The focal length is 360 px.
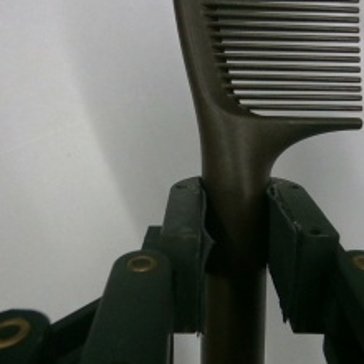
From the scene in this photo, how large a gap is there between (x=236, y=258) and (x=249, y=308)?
0.01m

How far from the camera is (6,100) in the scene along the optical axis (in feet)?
0.58

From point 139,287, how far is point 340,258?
0.04 metres

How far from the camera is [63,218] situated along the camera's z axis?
0.16 m

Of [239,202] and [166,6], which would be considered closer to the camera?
[239,202]

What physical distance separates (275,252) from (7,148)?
0.456 feet

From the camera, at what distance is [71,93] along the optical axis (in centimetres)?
17.6

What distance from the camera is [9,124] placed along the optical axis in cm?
17.3

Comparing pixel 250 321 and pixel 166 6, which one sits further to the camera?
pixel 166 6

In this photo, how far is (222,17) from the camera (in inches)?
3.29

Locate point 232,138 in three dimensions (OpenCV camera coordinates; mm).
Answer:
(12, -10, 83)

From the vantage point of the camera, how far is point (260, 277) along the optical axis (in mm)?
88

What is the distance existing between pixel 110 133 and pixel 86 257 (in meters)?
0.06

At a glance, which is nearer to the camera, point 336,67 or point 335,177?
point 336,67

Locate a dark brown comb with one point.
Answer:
(268, 79)

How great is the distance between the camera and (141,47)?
0.18 m

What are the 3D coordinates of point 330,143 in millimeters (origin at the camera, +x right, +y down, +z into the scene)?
(70, -18, 166)

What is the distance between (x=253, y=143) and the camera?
0.271 ft
